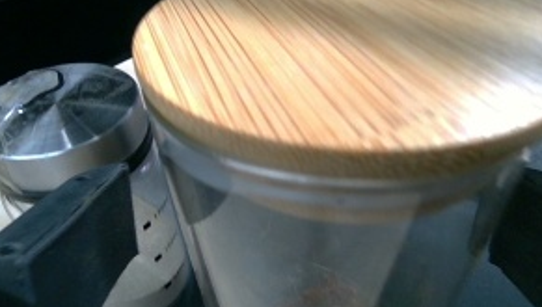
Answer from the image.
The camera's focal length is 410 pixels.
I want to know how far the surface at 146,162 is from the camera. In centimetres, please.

Roughly 14.3 centimetres from the viewpoint.

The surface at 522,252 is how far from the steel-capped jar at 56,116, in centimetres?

The distance is about 13.4 centimetres.

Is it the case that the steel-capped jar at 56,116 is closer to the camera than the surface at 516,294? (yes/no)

yes

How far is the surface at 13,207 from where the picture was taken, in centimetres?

I'd estimate 12.9 centimetres.

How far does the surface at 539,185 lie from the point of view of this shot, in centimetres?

Roughly 7.8 centimetres from the viewpoint.

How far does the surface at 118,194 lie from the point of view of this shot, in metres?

0.087 metres or so.

